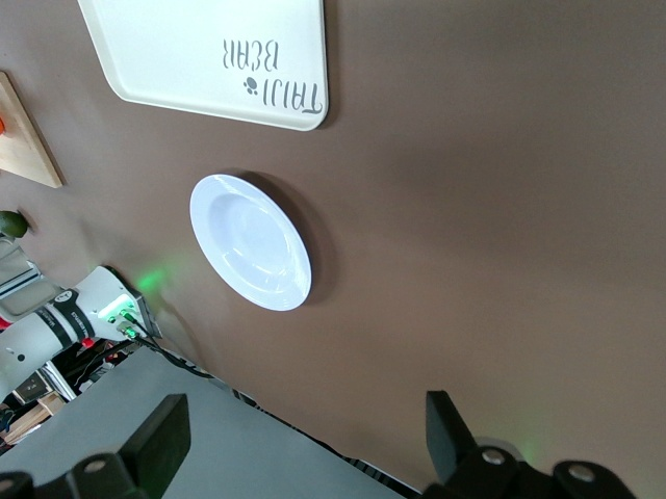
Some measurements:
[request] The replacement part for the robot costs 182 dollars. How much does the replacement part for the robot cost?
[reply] It costs 182 dollars.
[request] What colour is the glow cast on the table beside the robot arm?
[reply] Green
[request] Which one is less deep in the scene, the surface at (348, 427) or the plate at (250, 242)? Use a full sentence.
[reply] Between the surface at (348, 427) and the plate at (250, 242), the lens is nearest to the plate at (250, 242).
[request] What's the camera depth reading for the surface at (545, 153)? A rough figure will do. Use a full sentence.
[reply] The surface at (545, 153) appears at a camera distance of 32 cm.
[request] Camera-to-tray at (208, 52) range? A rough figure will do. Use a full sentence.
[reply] The tray at (208, 52) is at a depth of 46 cm.
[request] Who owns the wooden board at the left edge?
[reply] The photo doesn't show who owns it.
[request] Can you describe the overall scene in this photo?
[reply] A brown tabletop is seen from above, holding a white dish, a white tray with lettering and a paw print, and part of a wooden board. A white robot arm with a green glow reaches in from the left, near a dark green object and a clear container. Black gripper parts show along the bottom edge.
